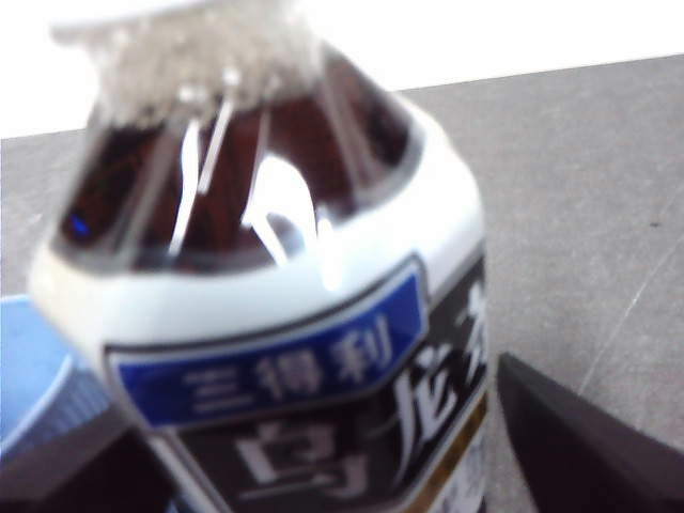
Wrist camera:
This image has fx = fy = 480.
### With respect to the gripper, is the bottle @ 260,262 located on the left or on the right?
Left.

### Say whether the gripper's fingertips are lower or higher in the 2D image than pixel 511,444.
Higher.

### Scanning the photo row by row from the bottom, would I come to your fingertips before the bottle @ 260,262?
Yes.

